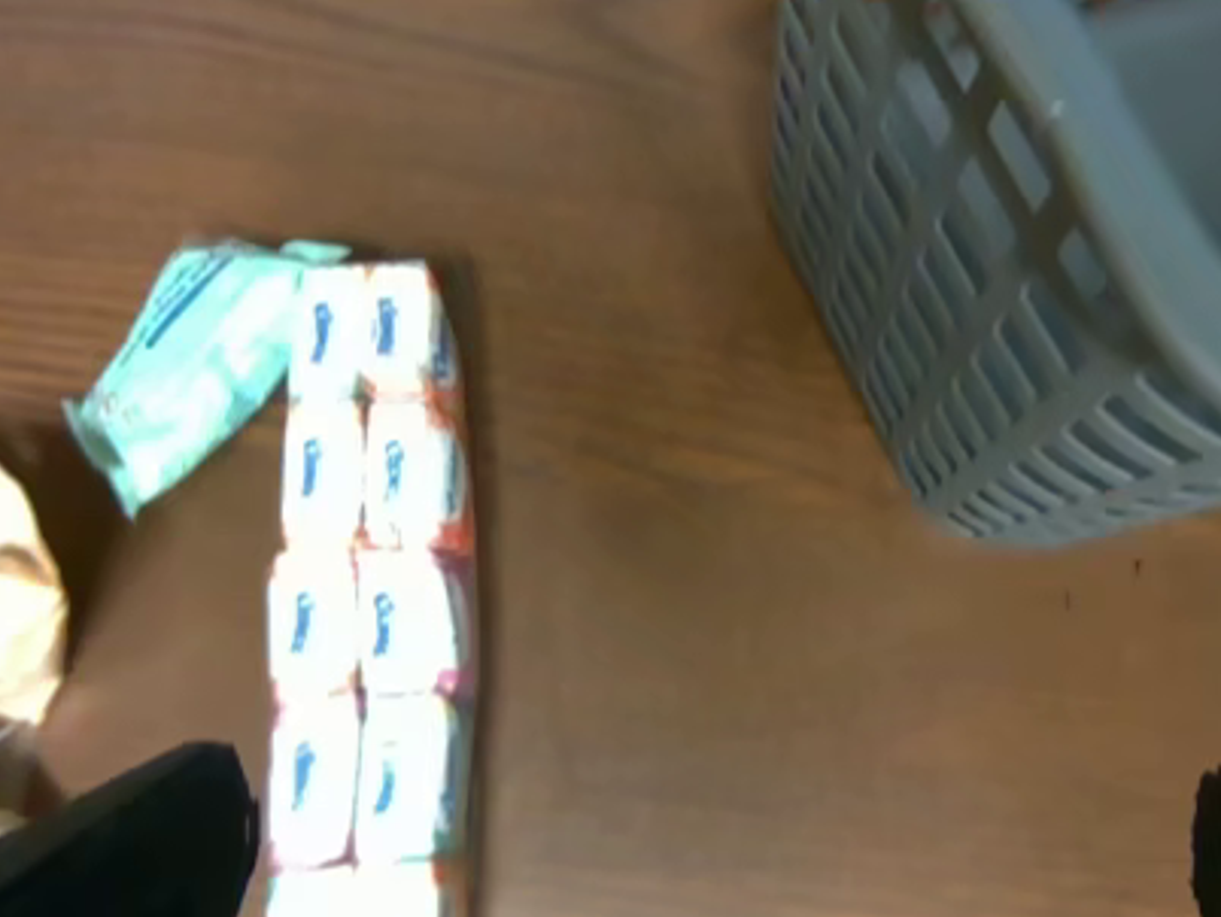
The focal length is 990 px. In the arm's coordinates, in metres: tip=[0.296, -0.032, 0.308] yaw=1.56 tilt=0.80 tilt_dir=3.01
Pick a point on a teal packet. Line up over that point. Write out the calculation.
Teal packet: at (192, 374)
Going straight down, the gripper lands at: (615, 797)
Error right in the image: about -0.174 m
Error up in the image: about 0.154 m
Image right, in the arm's axes = (cos(yaw), sin(yaw)) = (cos(1.56), sin(1.56)) = (0.011, 1.000)
Image up, in the arm's axes = (-sin(yaw), cos(yaw)) = (-1.000, 0.011)
Move = error right * image right + error up * image up = -0.174 * (0.011, 1.000) + 0.154 * (-1.000, 0.011) = (-0.156, -0.172) m
New position = tip + move = (0.296, -0.032) + (-0.156, -0.172) = (0.140, -0.204) m
Distance to move = sqrt((-0.156)^2 + (-0.172)^2) = 0.232 m
Lined up already (within 0.02 m)? 0.232 >= 0.02, so no
